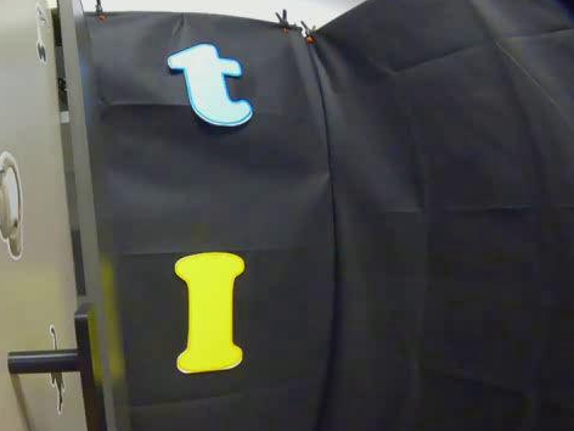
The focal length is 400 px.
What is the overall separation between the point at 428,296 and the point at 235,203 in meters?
0.58

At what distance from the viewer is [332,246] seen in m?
1.22

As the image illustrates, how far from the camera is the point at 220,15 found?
119.8 centimetres

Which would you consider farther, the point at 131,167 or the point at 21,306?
the point at 131,167

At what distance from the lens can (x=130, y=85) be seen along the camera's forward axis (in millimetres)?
930

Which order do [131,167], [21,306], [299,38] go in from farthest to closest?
[299,38]
[131,167]
[21,306]

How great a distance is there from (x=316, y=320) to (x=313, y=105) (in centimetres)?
76.5

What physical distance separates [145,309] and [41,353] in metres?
0.80

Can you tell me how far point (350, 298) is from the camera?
115.0 centimetres

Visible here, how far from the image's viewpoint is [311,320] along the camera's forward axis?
113.7cm

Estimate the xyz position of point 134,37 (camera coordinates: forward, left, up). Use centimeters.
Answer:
(97.9, 36.4, 60.1)

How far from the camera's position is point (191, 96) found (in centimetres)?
101.9

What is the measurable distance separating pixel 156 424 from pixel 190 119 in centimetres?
91.8

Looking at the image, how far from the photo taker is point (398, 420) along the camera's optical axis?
3.062 ft

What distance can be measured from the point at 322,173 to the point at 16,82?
1095mm

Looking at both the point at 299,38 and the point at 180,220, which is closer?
the point at 180,220

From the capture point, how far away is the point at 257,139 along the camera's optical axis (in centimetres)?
112.4

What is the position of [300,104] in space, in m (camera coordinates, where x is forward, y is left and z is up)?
(1.259, -0.076, 0.405)

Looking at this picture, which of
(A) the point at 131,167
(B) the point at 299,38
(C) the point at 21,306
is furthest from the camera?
(B) the point at 299,38

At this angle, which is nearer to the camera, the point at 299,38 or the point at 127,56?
the point at 127,56

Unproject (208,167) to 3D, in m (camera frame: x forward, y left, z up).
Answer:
(1.015, 0.199, 0.143)

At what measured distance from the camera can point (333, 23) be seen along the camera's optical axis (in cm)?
130.8

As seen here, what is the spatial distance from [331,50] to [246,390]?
127.5 centimetres
